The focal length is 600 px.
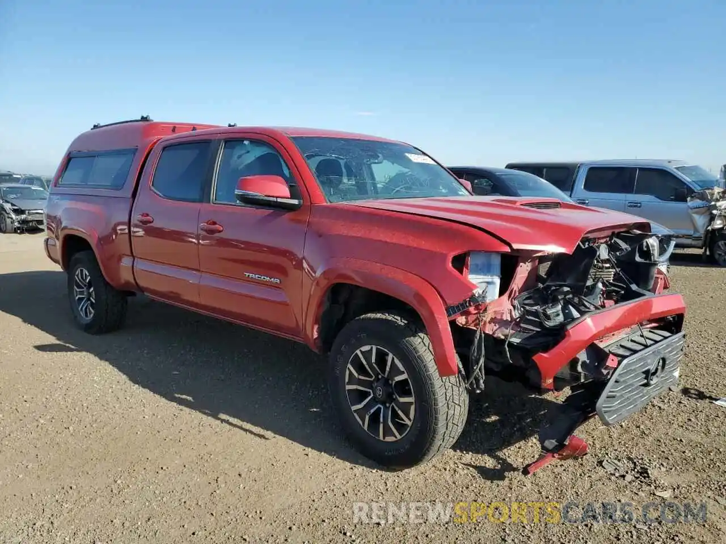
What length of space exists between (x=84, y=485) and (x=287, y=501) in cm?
114

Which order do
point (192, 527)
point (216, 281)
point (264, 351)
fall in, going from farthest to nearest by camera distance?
point (264, 351)
point (216, 281)
point (192, 527)

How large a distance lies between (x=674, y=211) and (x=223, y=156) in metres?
9.23

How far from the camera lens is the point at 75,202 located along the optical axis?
6160mm

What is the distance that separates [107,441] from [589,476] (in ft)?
9.46

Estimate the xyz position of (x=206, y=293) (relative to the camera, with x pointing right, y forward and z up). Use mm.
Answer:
(-1201, 4578, -163)

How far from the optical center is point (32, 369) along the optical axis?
5.02 metres

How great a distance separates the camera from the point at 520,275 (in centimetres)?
323

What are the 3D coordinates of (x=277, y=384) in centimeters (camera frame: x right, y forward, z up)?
(-67, 466, -88)

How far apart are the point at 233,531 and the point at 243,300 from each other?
5.78 feet

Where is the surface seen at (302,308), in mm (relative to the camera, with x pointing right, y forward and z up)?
(-386, 3807, -234)

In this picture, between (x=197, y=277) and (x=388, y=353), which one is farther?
(x=197, y=277)

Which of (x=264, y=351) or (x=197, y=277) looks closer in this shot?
(x=197, y=277)

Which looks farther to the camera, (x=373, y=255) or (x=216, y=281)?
(x=216, y=281)

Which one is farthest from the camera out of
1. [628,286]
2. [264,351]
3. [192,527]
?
[264,351]

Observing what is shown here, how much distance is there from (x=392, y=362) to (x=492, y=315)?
0.62 m

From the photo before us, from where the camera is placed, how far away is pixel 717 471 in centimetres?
328

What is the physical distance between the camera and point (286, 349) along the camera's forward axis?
5508 millimetres

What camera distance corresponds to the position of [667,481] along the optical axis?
3.19 metres

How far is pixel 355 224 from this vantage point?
353 cm

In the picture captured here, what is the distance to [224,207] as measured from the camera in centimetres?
439

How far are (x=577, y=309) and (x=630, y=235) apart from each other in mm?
808

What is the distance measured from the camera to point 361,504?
3.05 metres
